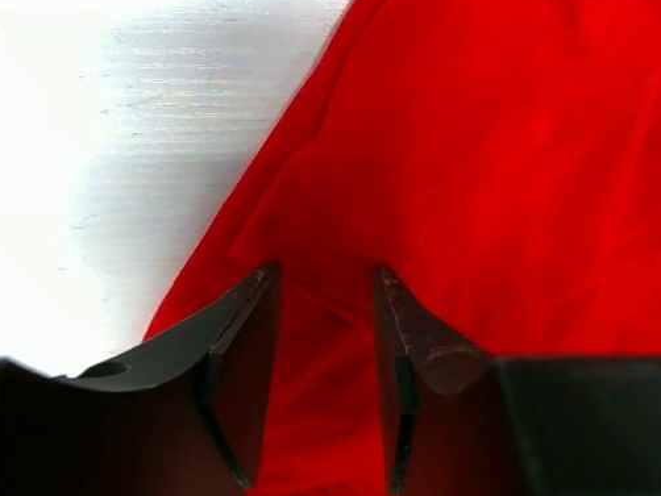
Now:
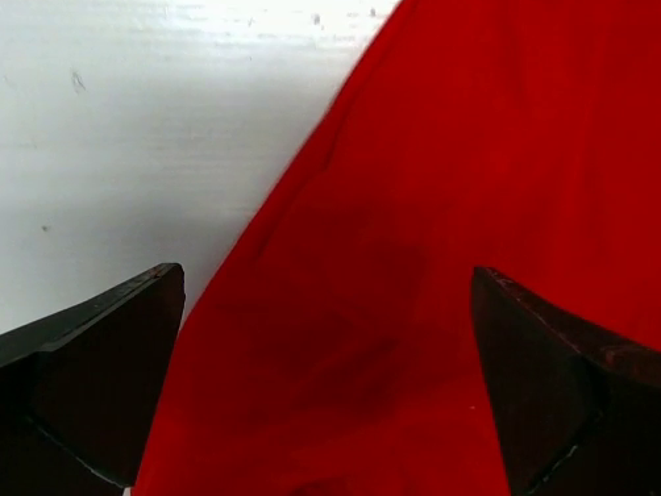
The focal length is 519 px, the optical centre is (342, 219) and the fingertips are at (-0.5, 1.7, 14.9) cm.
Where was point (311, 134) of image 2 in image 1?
[305, 82]
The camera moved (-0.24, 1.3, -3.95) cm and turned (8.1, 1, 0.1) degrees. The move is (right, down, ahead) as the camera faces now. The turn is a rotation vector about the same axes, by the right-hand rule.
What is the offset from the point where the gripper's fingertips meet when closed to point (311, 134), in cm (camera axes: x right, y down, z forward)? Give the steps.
Match in image 1: (305, 82)
Lens distortion: small
With the camera's turn undone = (305, 82) rotated by (-8.1, -1, -0.1) degrees = (297, 158)
Parallax in y = 158 - 134 = 24 px
Pixels from centre = 158 - 219 = -61 px
Depth = (focal length * move down - pixels from centre * move ahead) / parallax = (519 * 1.3 - (-61) * (-3.95)) / 24 = (674.7 - 240.95) / 24 = 433.75 / 24 = 18.1 cm
Right of the camera = (x - centre x) * depth / focal length = (311 - 342) * 18.1 / 519 = -1.1 cm
Down from the camera = (y - centre y) * depth / focal length = (134 - 219) * 18.1 / 519 = -3.0 cm
Offset = (right, down, depth) - fingertips = (-1.1, -3.0, 18.1) - (-0.5, 1.7, 14.9) = (-0.6, -4.7, 3.2) cm
If I closed now, would that point be between the fingertips? no
